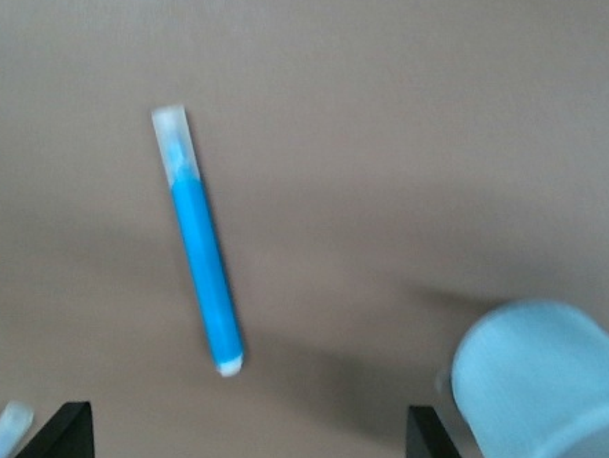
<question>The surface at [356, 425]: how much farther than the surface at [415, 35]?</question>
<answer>0.045 meters</answer>
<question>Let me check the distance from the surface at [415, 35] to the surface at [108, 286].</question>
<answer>0.195 meters</answer>
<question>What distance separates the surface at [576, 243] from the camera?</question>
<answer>0.260 meters</answer>
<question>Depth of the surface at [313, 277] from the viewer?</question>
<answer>0.269 meters</answer>
